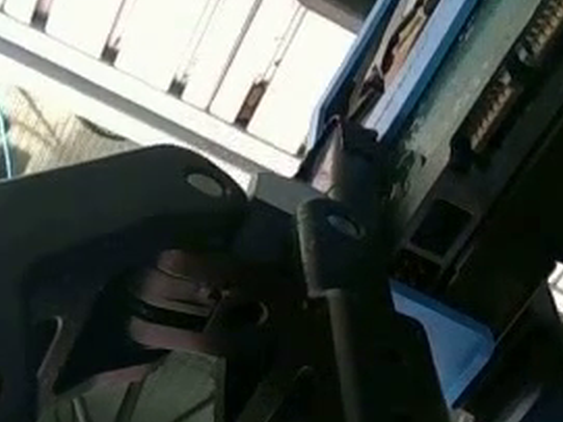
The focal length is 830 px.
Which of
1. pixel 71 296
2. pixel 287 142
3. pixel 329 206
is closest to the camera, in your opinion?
pixel 71 296

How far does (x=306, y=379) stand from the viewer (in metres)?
0.093

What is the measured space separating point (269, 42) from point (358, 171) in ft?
1.073

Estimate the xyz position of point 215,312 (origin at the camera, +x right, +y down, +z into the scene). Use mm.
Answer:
(-9, 14, 110)

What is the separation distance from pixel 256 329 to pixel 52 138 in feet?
4.520

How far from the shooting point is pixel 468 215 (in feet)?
0.399

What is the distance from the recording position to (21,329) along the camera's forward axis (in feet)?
0.256

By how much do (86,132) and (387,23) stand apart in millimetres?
1268

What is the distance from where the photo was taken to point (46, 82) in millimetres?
479

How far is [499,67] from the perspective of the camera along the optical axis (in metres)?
0.118

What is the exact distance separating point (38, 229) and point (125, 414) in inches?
52.30

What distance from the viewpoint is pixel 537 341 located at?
0.407ft

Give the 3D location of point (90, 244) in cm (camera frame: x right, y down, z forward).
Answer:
(-2.1, 0.4, 9.3)

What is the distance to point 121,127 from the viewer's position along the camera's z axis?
48.6 centimetres

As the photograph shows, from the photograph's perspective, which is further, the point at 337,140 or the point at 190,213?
the point at 337,140

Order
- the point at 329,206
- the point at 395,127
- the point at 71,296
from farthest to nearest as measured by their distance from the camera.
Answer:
1. the point at 395,127
2. the point at 329,206
3. the point at 71,296

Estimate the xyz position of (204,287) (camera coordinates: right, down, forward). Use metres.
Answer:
(-0.010, 0.010, 0.109)

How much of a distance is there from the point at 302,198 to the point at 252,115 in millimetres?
358

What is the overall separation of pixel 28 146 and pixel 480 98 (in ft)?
4.583

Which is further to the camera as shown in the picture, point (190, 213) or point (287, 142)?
point (287, 142)

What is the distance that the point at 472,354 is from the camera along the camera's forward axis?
0.126 metres

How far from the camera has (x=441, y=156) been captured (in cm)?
12.3

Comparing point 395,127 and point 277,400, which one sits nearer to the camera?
point 277,400
